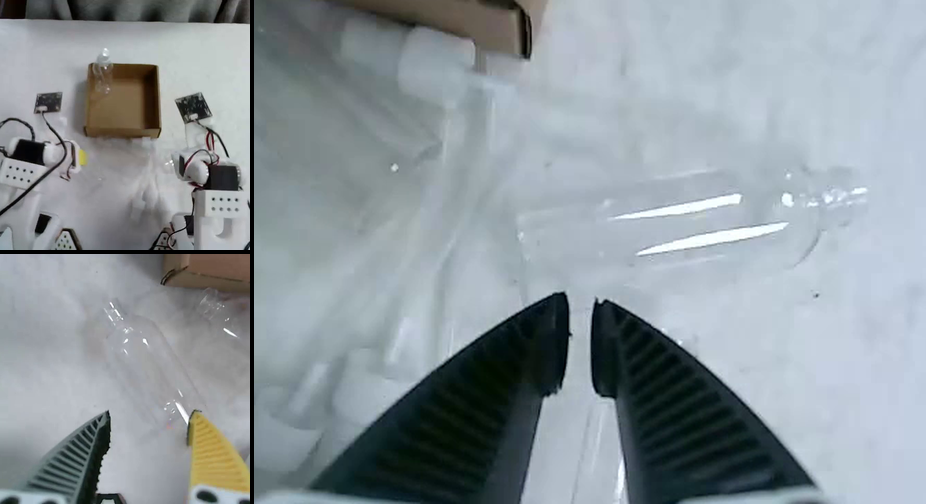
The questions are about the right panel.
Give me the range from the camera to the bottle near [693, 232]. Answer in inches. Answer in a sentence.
In camera coordinates, the bottle near [693, 232] has a depth of 8.9 inches.
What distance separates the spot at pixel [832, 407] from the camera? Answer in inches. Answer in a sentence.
From the look of it, the spot at pixel [832, 407] is 8.9 inches from the camera.
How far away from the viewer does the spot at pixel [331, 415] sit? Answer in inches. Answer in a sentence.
The camera sees the spot at pixel [331, 415] at a depth of 8.1 inches.
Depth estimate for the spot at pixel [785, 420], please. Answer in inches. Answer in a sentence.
The spot at pixel [785, 420] sits 8.8 inches from the camera.
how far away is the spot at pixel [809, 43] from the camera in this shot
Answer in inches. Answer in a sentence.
The depth of the spot at pixel [809, 43] is 9.2 inches.
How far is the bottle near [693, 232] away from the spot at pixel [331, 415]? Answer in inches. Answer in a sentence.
A string stretched from the bottle near [693, 232] to the spot at pixel [331, 415] would measure 5.4 inches.
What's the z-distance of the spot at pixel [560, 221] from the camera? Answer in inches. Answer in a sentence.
The spot at pixel [560, 221] lies at roughly 8.7 inches from the camera.
